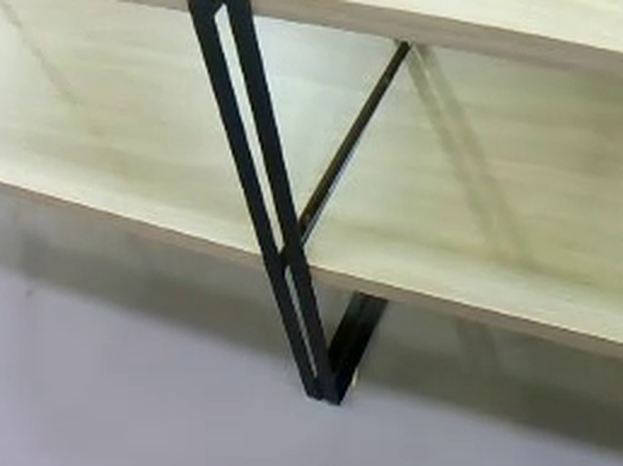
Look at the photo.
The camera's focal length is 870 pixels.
nearest to cam (the spot at pixel (143, 254)|the spot at pixel (530, 322)): the spot at pixel (530, 322)
camera-to-spot at pixel (440, 365) distance: 24 in
distance between the spot at pixel (143, 254) and the spot at pixel (440, 365): 10 in
farther item, the spot at pixel (474, 223) vs the spot at pixel (59, 235): the spot at pixel (59, 235)
the spot at pixel (370, 266) to the spot at pixel (530, 322) straight line: 4 in
est. distance the spot at pixel (474, 223) to the spot at pixel (158, 459): 11 in
